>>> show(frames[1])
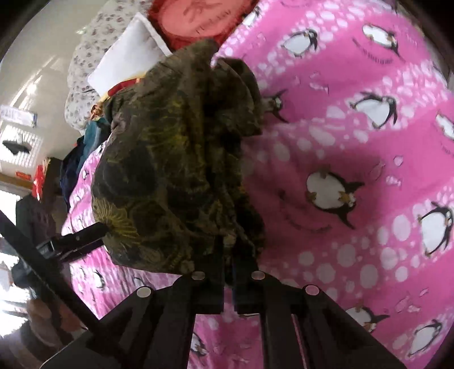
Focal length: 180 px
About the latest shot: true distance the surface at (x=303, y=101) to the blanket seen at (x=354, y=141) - 0.072 metres
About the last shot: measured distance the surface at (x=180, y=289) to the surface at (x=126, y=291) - 0.280 metres
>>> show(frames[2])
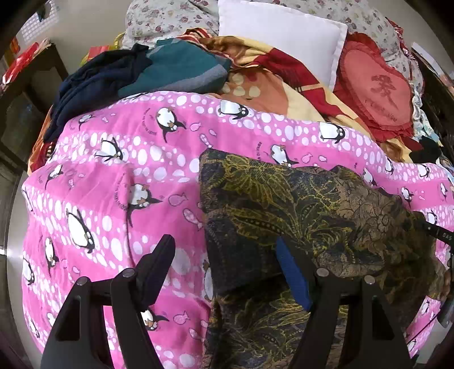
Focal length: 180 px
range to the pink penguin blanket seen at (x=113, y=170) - 0.192 metres
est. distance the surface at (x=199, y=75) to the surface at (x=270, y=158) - 0.225 metres
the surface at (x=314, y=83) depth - 0.324 metres
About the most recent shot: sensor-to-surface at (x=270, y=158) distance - 0.263 metres
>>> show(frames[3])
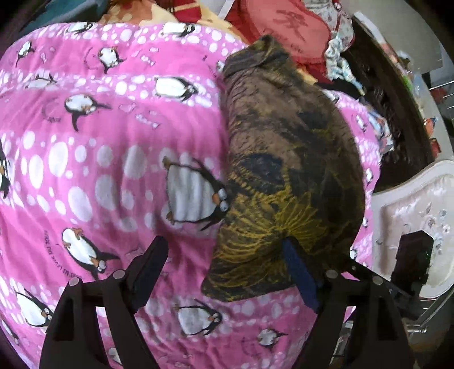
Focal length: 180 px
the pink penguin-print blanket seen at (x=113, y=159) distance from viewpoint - 0.097 metres
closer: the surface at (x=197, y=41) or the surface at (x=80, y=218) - The surface at (x=80, y=218)
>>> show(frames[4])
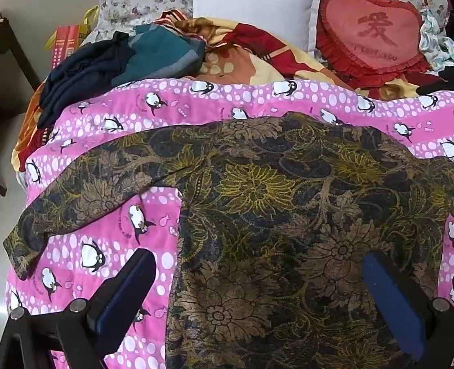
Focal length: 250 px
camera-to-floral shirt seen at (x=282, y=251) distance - 0.338 metres
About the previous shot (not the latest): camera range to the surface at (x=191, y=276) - 0.149 metres
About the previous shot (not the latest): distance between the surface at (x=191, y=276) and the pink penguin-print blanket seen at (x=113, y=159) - 0.121 metres
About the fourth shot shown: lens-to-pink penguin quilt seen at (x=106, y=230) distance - 0.377 metres
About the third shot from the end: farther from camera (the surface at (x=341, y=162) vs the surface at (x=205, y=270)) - The surface at (x=341, y=162)
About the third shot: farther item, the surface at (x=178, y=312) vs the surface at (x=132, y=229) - The surface at (x=178, y=312)
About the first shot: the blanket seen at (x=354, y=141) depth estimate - 0.106 metres
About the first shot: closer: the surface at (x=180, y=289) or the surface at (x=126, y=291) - The surface at (x=180, y=289)
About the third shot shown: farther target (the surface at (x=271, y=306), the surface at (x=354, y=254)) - The surface at (x=354, y=254)
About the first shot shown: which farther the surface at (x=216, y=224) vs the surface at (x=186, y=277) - The surface at (x=216, y=224)
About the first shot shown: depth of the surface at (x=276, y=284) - 0.071 metres
